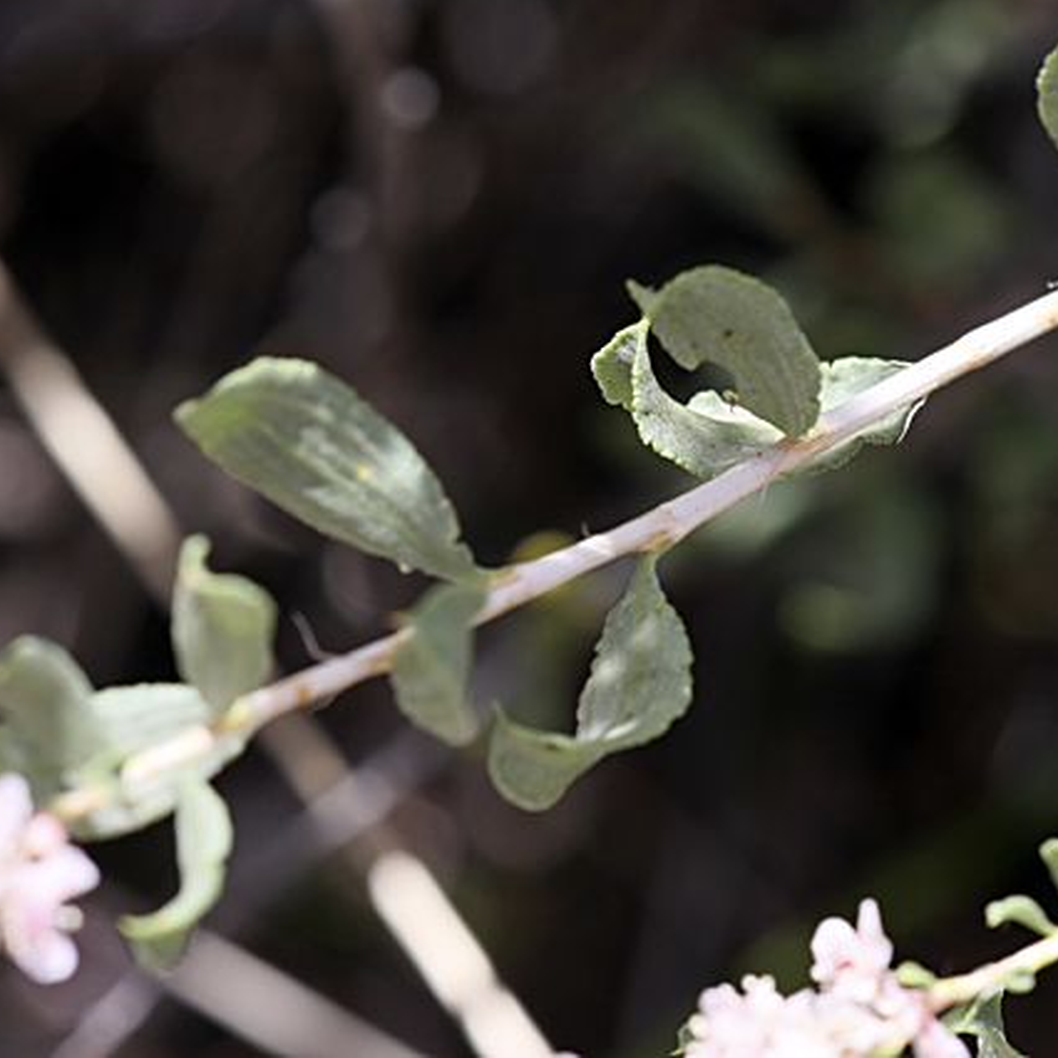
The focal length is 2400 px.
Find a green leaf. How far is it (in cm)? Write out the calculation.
Position in the image: (329, 463)
Edge pixels: (214, 386), (478, 572)
Span in the image = sqrt((478 - 214)**2 + (572 - 386)**2) = 323 px
Real span ~ 1.5 cm
Distance from the camera = focal length * real span / span in the image = 2400 * 1.5 / 323 = 11.1 cm
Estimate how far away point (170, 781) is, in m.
0.112
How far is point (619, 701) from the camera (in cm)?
11.5
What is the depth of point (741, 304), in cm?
11.0
